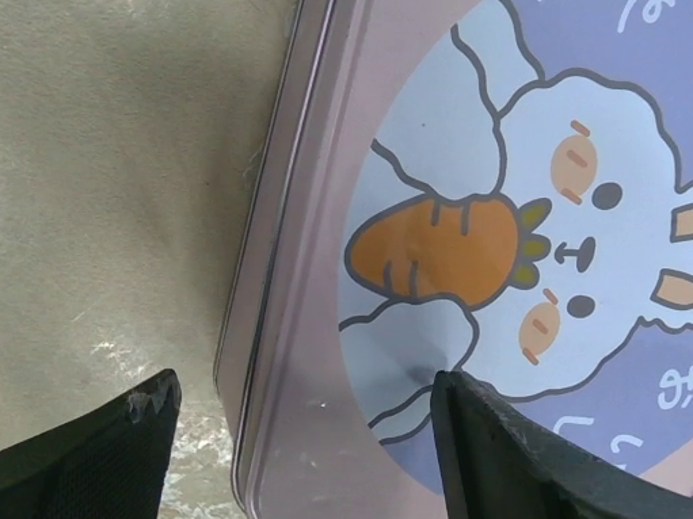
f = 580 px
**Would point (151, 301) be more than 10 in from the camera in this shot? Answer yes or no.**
No.

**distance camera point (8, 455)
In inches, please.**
3.4

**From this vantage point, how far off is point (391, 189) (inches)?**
5.4

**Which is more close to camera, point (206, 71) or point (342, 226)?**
point (342, 226)

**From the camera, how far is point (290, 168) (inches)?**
5.3

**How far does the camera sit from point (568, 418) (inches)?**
6.9

